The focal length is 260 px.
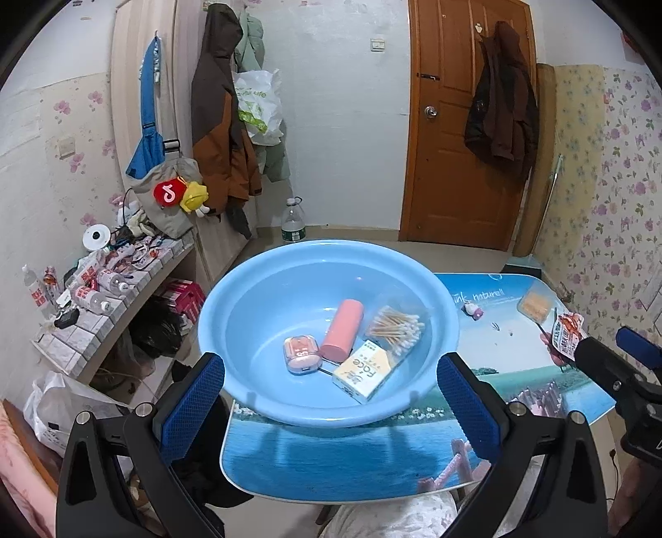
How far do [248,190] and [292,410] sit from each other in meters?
1.160

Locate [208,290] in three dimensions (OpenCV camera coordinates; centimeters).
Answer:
(-60.8, 5.0, 116.9)

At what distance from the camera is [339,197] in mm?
1629

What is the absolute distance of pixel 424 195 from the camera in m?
1.536

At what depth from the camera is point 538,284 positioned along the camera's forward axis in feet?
1.393

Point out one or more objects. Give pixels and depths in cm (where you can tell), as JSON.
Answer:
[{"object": "pink cylindrical tube", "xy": [343, 330], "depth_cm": 31.0}, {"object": "small pink clear-lidded case", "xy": [301, 354]}, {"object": "round light-blue plastic basin", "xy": [248, 298], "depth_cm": 30.6}]

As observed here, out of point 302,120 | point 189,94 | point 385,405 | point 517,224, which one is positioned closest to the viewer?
point 385,405

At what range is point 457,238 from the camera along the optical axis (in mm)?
1682

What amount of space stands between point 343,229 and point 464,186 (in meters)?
0.897

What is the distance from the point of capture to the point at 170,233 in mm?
862

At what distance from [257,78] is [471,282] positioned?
46.33 inches

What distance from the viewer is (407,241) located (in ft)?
5.738

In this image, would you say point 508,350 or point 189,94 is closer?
point 508,350

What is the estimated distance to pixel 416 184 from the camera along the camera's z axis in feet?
4.916

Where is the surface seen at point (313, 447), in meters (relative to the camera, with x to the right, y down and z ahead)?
(-0.017, 0.166, 0.213)

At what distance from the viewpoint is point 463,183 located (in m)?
1.439

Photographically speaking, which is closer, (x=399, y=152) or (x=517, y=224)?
(x=399, y=152)

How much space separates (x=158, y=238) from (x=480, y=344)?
1141 millimetres
